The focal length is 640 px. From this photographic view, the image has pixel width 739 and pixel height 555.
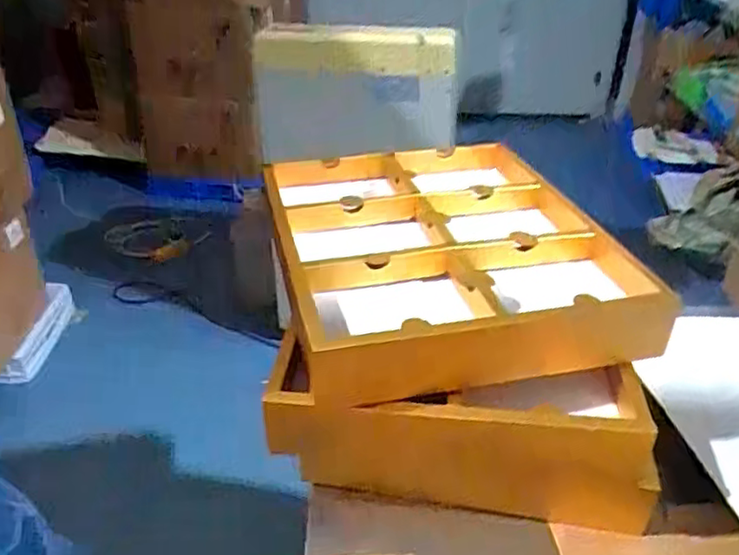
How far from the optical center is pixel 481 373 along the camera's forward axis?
0.643m

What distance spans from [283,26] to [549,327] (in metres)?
1.044

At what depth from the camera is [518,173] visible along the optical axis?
0.894 meters

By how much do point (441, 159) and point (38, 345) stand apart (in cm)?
145.5

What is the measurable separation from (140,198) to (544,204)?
1751 millimetres

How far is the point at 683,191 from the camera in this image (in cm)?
240.0

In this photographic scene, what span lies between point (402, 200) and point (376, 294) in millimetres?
167

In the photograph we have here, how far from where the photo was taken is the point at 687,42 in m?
2.351

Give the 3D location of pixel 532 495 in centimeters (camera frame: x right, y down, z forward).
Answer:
(17.3, 23.1, 67.9)

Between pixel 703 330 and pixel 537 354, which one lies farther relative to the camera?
pixel 703 330

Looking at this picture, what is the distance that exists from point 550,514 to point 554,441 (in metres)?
0.107

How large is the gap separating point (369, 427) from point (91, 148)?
201.1cm

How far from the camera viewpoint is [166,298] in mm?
2142

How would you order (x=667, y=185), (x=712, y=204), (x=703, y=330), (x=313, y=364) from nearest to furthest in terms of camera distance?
(x=313, y=364), (x=703, y=330), (x=712, y=204), (x=667, y=185)

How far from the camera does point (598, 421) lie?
62.5cm

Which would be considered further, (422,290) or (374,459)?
(422,290)

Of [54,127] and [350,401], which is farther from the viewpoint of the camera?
[54,127]

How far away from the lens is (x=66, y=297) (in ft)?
6.392

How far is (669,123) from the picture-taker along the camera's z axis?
2641 mm

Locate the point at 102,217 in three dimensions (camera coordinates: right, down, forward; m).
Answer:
(-0.909, -0.205, 2.185)

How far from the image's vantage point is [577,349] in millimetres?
655

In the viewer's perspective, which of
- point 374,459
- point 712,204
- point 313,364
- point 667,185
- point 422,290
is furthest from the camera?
point 667,185

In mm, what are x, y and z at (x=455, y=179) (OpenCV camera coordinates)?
(128, -146, 949)
